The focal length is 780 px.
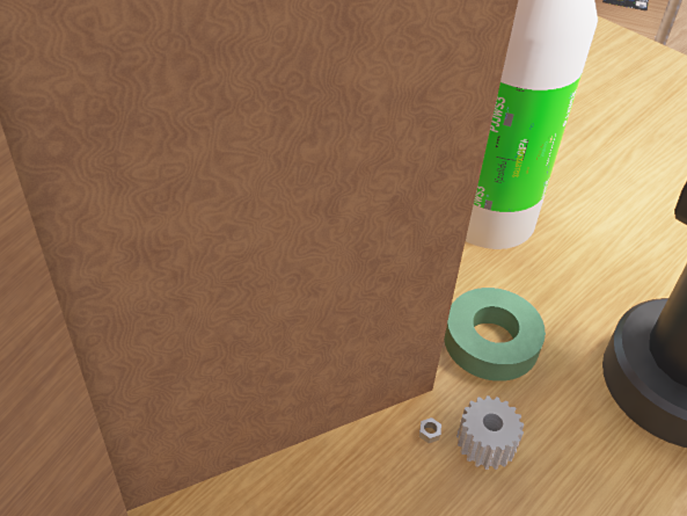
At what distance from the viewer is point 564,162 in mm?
693

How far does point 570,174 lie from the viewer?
682 millimetres

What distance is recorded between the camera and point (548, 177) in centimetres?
58.1

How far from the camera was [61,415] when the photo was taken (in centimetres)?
34.1

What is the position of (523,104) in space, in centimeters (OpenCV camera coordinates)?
(12.0, -10.2, 51.5)

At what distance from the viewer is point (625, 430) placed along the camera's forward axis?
50.6cm

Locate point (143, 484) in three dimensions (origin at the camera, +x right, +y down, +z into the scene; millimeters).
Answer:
(-113, 127, 441)

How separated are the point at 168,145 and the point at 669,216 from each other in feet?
1.62

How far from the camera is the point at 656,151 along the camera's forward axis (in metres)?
0.71

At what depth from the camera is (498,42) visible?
0.33 m

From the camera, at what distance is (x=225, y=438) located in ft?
1.47

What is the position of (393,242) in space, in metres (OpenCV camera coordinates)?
(0.025, -0.008, 0.391)

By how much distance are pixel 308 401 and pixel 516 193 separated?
0.23m

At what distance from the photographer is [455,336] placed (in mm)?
528

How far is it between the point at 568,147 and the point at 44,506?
1.755 ft
